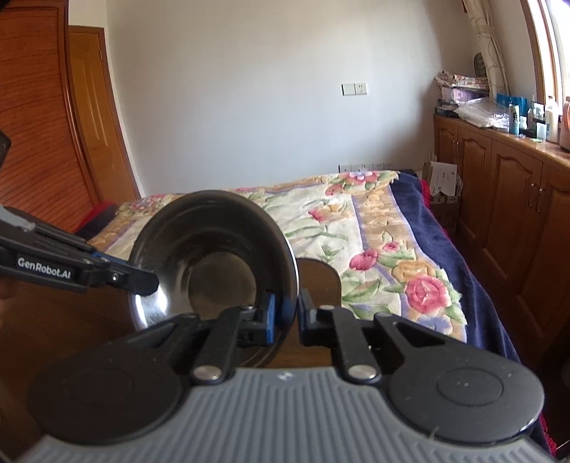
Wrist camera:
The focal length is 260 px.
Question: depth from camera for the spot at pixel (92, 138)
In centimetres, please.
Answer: The depth is 152.3 cm.

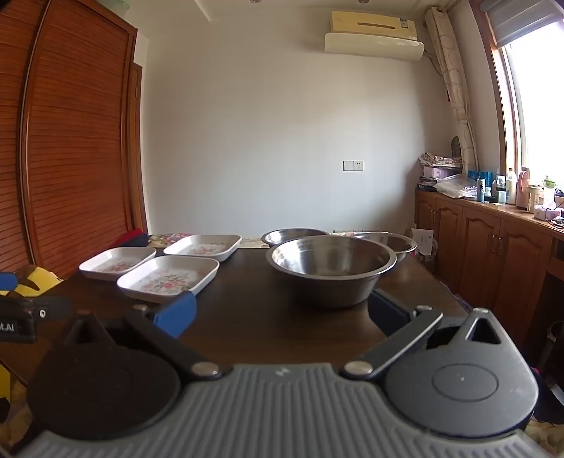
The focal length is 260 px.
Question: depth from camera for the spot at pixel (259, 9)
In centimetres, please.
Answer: The depth is 185.0 cm.

